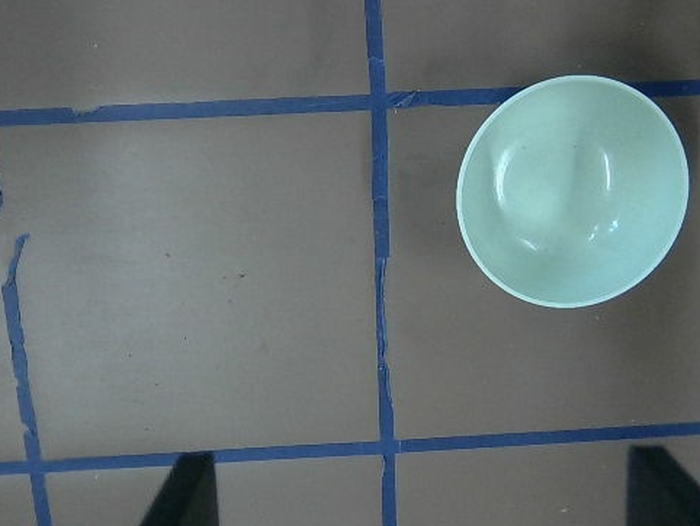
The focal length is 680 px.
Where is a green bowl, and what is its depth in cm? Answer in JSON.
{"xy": [572, 199], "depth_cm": 44.5}
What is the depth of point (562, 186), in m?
0.444
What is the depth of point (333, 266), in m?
0.452
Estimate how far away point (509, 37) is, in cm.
42.6
